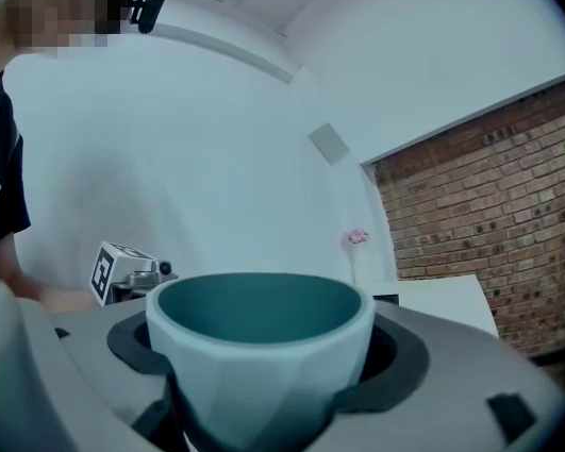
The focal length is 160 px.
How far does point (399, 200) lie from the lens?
786mm

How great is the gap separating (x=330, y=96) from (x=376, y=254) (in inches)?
37.22

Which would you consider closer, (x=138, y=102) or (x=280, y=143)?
(x=138, y=102)

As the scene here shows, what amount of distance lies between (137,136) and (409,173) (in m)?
1.161

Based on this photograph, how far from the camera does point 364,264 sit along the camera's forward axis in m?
0.764

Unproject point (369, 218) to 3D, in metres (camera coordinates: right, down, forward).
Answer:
(0.435, -0.031, 0.764)

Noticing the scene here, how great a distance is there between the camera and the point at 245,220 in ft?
1.627

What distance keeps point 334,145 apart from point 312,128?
148mm

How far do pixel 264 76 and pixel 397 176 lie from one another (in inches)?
36.73

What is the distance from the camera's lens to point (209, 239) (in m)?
0.417

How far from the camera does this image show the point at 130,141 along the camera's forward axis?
0.291 metres

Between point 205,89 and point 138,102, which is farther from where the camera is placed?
point 205,89

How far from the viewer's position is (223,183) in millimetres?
467

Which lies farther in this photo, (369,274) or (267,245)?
(369,274)

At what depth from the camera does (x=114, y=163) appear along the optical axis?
0.264 meters

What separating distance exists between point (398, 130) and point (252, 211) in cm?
78.7

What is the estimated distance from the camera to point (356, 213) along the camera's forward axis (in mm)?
805

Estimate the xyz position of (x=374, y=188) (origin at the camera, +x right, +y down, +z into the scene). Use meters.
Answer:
(0.515, -0.197, 0.834)

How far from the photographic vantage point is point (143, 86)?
0.300 m

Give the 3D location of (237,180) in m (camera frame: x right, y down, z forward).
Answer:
(-0.146, -0.150, 0.499)

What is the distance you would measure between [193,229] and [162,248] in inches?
3.73

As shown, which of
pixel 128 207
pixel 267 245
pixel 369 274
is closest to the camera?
pixel 128 207

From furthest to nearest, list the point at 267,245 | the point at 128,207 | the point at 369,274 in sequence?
the point at 369,274, the point at 267,245, the point at 128,207
